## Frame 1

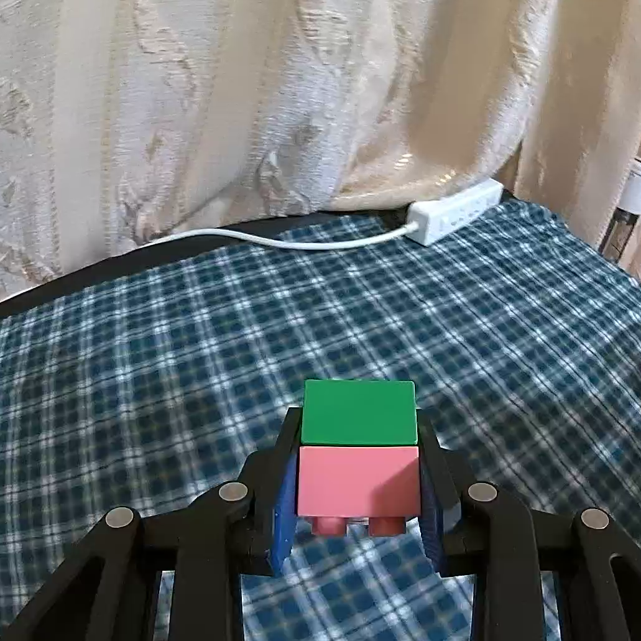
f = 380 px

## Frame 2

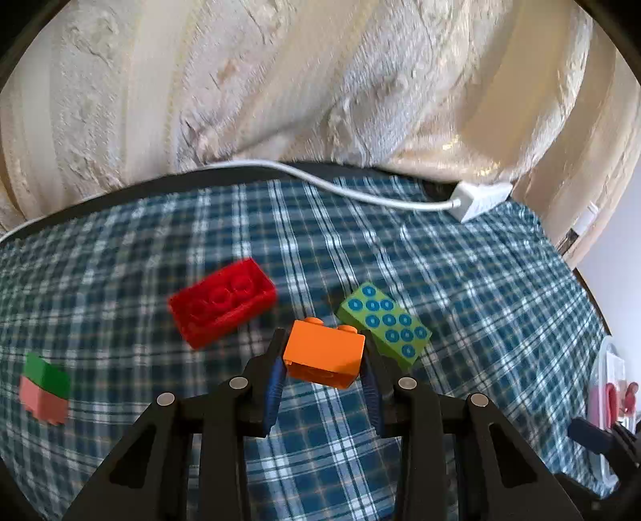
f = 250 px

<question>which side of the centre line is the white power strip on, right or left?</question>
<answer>right</answer>
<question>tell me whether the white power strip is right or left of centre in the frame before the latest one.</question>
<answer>right</answer>
